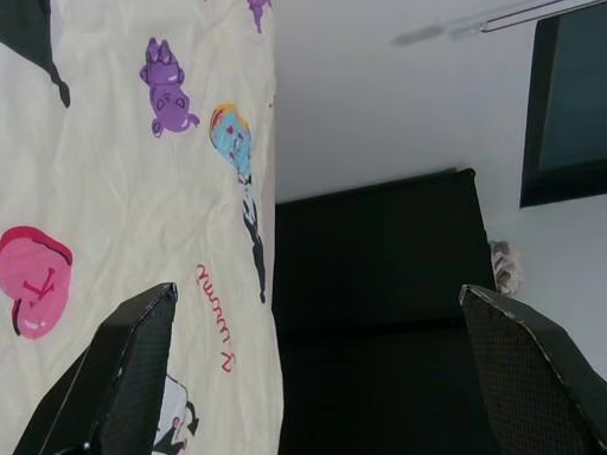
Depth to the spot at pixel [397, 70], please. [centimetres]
112.1 centimetres.
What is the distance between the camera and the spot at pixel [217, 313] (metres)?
0.583 metres.
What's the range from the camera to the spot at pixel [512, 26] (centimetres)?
103.4 centimetres.
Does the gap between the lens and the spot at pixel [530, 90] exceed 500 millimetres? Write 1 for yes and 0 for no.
1
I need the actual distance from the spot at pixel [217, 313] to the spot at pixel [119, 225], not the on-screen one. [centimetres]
21.2 centimetres.
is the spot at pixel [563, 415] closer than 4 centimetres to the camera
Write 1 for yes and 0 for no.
0
